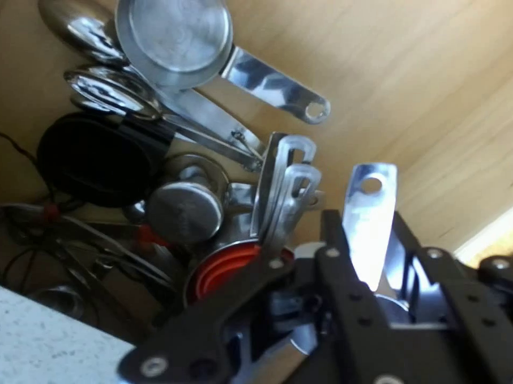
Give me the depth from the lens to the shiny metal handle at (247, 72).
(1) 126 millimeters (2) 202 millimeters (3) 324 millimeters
2
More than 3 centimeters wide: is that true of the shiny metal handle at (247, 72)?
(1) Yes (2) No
2
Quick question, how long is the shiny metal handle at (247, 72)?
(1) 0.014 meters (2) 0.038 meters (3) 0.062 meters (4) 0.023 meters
3
